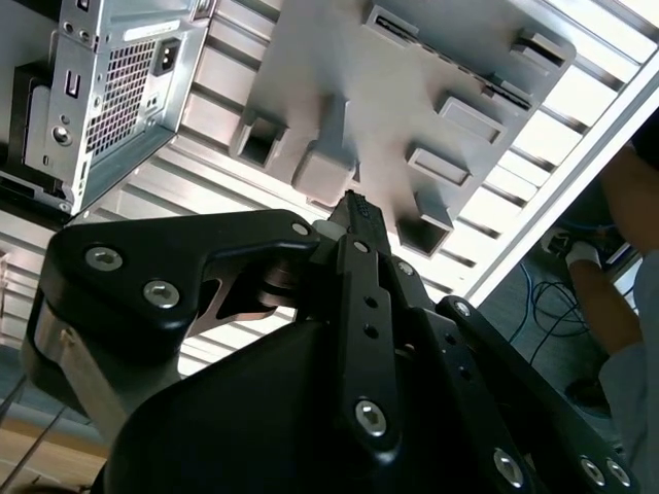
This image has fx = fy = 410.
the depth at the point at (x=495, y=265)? About 42.4 centimeters.
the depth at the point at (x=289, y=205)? About 39.7 centimeters.
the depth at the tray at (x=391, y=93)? About 33.1 centimeters.
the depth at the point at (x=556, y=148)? About 35.6 centimeters.
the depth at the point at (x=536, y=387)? About 10.0 centimeters.
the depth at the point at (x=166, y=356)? About 7.5 centimeters.
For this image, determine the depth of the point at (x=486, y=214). About 39.3 centimeters.
